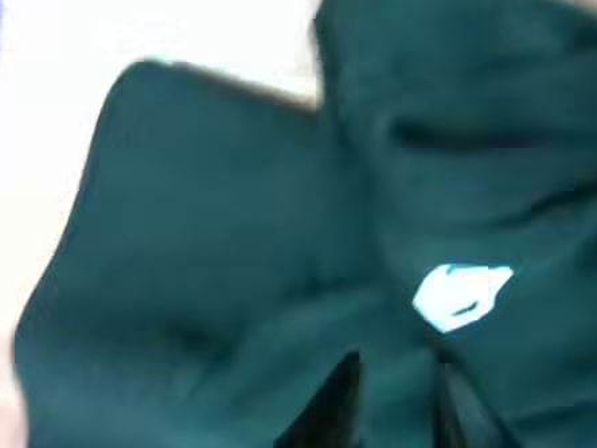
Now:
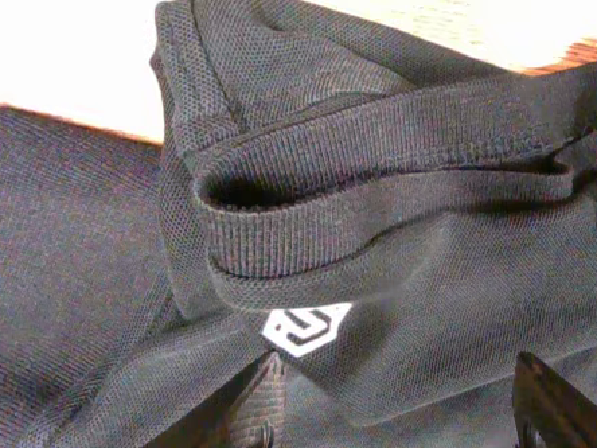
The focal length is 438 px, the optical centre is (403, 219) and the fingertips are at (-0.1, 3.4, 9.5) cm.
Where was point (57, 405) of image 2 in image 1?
[206, 347]
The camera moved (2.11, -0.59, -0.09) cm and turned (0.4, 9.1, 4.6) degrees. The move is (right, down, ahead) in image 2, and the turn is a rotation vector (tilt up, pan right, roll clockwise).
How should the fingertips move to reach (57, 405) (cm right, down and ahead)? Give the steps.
Same point in image 1: (206, 347)
Lens distortion: small
Corrected for the turn = (206, 347) rotated by (-0.4, -9.1, -4.6) degrees = (127, 382)
Disparity in x = 127 − 57 = 70 px
Pixels from centre = 127 − 403 = -276 px
Depth = (focal length × move right − pixels from centre × move ahead) / disparity = (438 × 2.11 − (-276) × (-0.09)) / 70 = (924.18 − 24.84) / 70 = 899.34 / 70 = 12.8 cm
Right of the camera ≈ -10.3 cm
Down from the camera ≈ 5.5 cm
Offset = (right, down, depth) − fingertips = (-10.3, 5.5, 12.8) − (-0.1, 3.4, 9.5) = (-10.2, 2.1, 3.3) cm
If I closed now, would that point be between the fingertips? no
